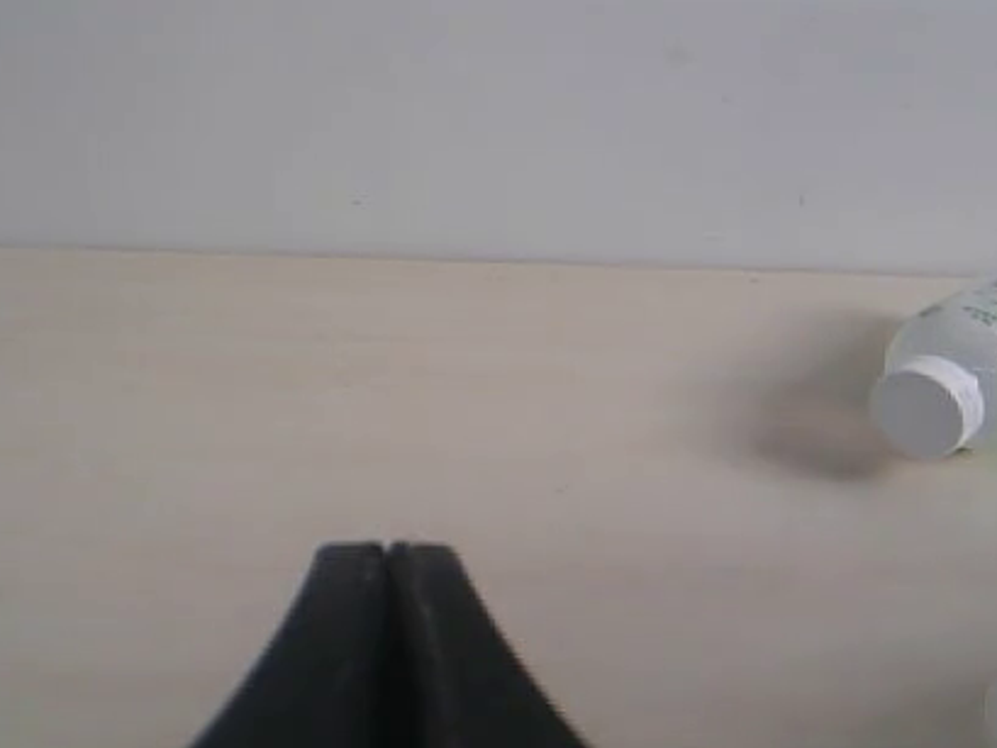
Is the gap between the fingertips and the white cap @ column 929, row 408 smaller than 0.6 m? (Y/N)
Y
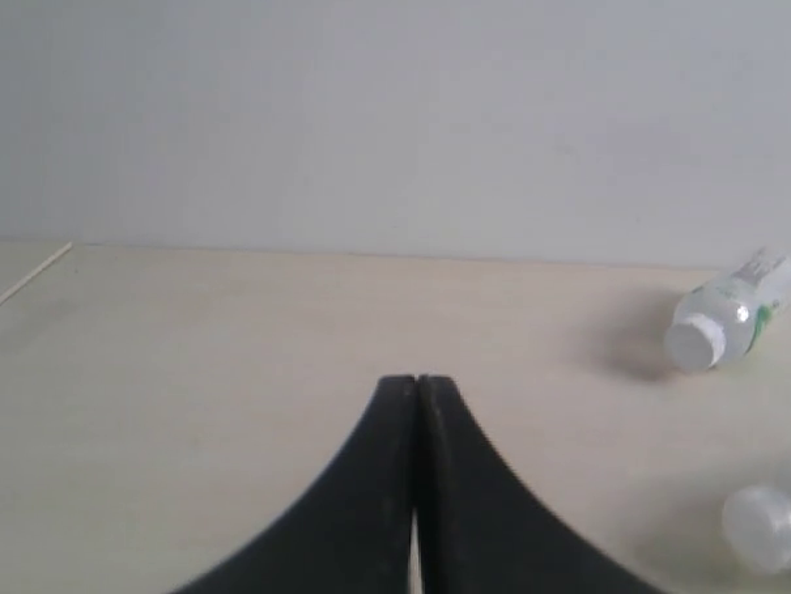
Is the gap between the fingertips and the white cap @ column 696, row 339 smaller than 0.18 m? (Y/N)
N
